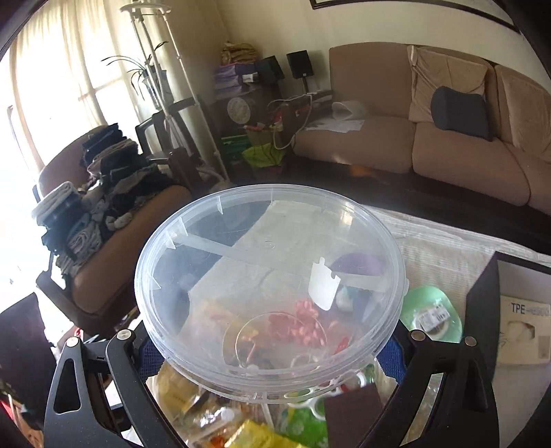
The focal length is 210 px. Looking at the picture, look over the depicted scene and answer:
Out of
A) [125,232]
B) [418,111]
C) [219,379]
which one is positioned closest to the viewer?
[219,379]

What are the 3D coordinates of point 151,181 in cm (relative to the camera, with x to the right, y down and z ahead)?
(-54.3, -21.5, 83.9)

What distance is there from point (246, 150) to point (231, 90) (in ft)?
2.110

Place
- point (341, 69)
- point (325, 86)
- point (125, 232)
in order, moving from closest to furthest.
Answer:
point (125, 232) < point (341, 69) < point (325, 86)

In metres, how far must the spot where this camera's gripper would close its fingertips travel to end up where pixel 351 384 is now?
0.208

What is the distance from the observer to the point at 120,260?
674 millimetres

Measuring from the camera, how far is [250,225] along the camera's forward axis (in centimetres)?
13.4

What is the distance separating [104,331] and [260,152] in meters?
1.280

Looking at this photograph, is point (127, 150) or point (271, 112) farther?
point (271, 112)

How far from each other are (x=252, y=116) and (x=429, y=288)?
62.00 inches

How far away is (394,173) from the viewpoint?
79.5cm

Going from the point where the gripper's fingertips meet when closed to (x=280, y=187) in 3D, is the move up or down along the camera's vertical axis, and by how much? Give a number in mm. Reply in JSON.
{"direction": "up", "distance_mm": 63}

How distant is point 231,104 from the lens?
1462mm

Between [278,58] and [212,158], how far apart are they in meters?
1.042

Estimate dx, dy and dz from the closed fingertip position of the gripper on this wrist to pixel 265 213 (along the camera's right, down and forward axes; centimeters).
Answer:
(-0.4, -4.6, 0.6)

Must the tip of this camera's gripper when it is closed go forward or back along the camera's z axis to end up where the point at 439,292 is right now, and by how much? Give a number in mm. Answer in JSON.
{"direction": "forward", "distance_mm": 119}

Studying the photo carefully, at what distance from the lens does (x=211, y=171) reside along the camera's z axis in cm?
121.6

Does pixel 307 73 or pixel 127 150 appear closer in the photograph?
pixel 127 150

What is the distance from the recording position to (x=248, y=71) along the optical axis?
4.449 feet

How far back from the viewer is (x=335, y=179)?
103.9 cm

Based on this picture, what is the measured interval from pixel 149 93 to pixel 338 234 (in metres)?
1.351

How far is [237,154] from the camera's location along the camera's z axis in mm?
1437

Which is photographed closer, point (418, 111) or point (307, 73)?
point (418, 111)

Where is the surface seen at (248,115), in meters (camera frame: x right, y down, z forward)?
(-0.168, -0.857, 1.454)

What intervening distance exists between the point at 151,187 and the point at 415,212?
3.986ft

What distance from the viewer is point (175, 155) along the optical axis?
794 mm

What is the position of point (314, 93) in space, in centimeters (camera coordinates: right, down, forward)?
(26.4, -81.1, 107.0)
